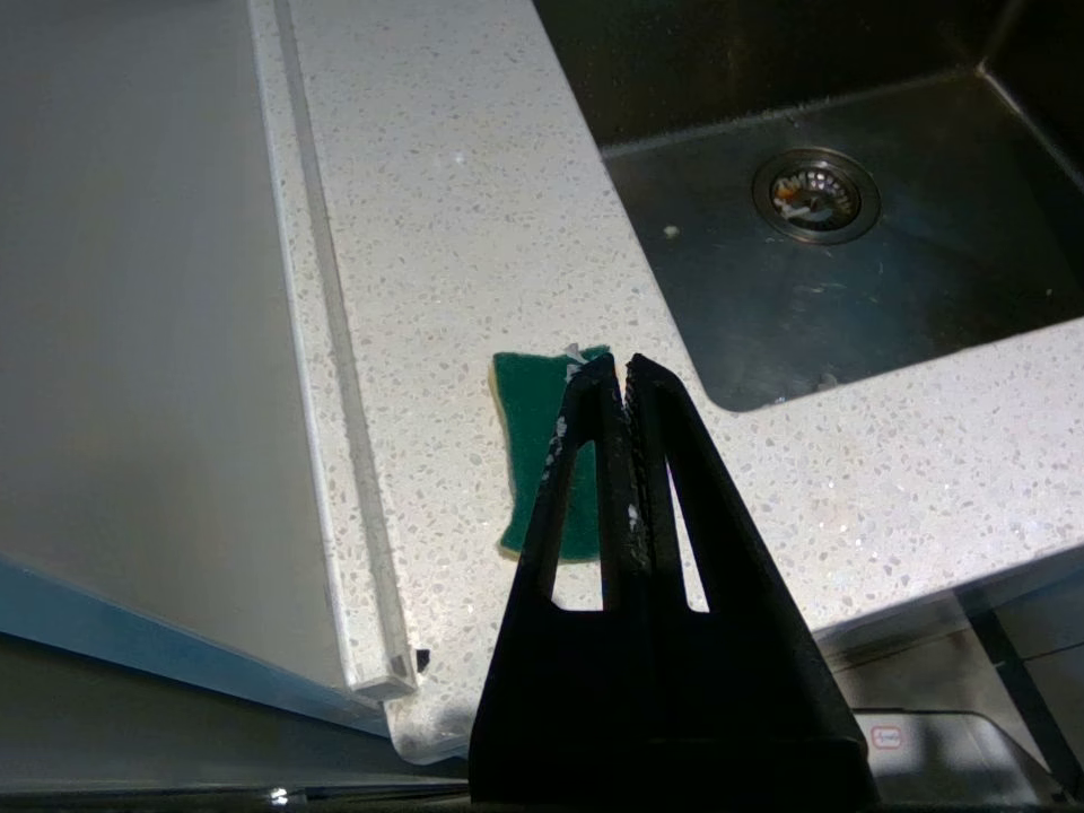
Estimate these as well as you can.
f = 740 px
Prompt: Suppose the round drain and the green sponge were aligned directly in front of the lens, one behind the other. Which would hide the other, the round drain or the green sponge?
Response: The green sponge.

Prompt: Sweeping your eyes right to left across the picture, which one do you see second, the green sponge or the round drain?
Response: The green sponge.

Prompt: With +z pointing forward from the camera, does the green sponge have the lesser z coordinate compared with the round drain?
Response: Yes.

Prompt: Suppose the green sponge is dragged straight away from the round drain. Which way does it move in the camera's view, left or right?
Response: Left.

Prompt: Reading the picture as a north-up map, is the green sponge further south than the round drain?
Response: Yes.

